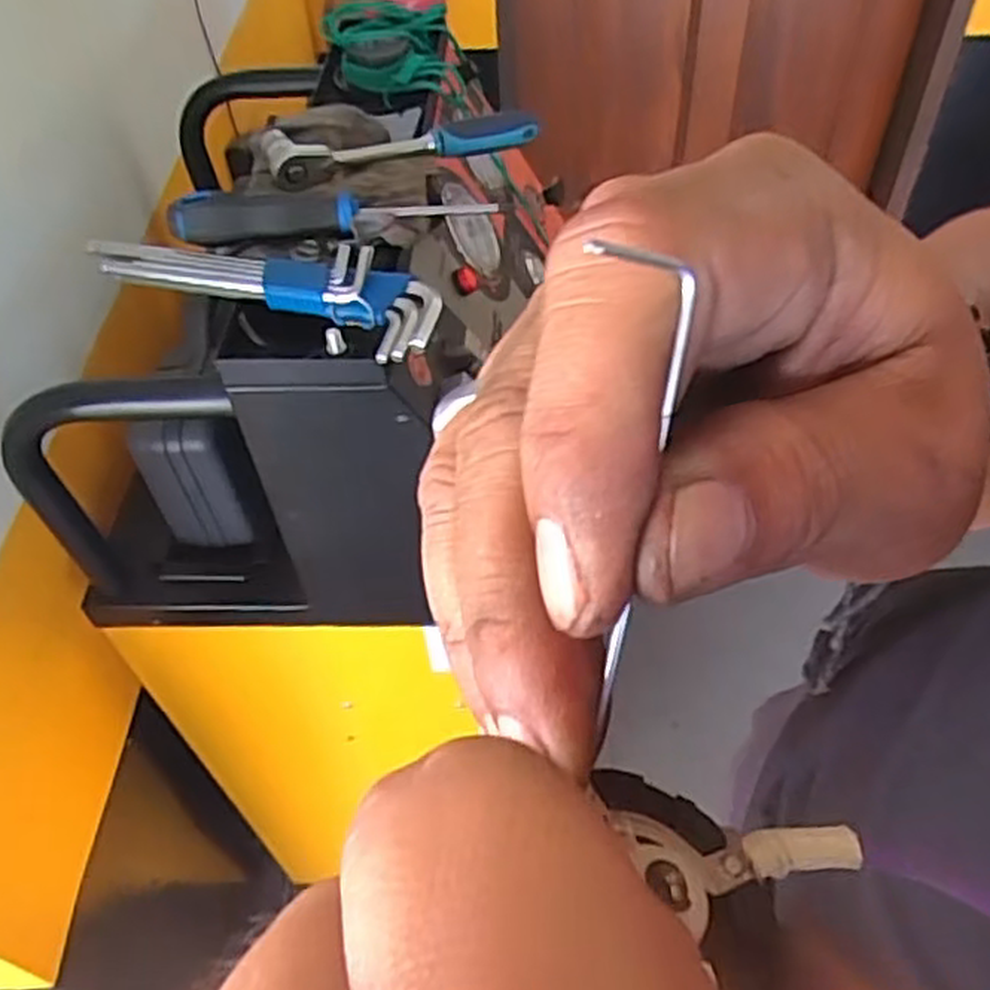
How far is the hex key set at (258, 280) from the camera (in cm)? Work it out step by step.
Edge pixels: (92, 246), (425, 352)
True span ≈ 19.9 cm
Span in pixels = √((425 - 92)² + (352 - 246)²) = 349 px
Focal length ≈ 890 px
Depth = focal length × true span / span in pixels = 890 × 19.9 / 349 = 50.7 cm
